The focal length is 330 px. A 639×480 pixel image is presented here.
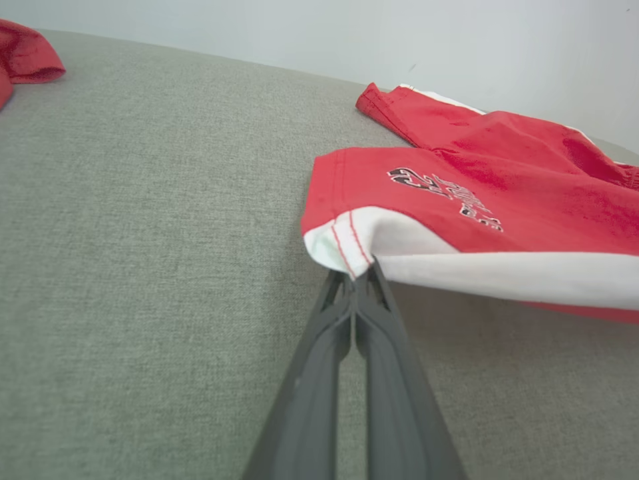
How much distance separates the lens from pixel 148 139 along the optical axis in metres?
0.202

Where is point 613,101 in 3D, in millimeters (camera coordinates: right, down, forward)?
(662, -312, 649)

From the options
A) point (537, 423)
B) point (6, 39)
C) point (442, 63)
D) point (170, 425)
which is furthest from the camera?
point (442, 63)

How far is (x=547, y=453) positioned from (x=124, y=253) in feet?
0.653

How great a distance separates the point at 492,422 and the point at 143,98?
28.6 cm

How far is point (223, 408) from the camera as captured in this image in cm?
11.7

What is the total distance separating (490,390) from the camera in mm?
140

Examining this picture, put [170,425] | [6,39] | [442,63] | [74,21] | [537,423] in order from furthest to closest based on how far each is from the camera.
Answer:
[442,63] > [74,21] > [6,39] > [537,423] > [170,425]

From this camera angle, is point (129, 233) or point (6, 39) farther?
point (6, 39)

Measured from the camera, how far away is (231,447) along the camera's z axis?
11.1 cm

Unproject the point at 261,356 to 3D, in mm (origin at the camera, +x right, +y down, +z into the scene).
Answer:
(-23, 46, 131)

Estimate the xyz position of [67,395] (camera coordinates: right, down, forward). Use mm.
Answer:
(-83, 51, 112)

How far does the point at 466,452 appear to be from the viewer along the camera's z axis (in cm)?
12.1

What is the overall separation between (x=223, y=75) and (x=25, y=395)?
0.907 ft

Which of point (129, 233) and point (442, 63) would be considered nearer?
point (129, 233)

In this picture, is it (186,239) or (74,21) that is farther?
(74,21)

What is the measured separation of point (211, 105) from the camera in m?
0.246

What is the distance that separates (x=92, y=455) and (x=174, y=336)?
0.042 meters

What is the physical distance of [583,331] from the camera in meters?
0.171

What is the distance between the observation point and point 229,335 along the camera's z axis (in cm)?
13.4

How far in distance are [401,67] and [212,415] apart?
1.974 ft

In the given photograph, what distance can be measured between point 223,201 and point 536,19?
668mm

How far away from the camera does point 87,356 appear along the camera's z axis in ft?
0.393
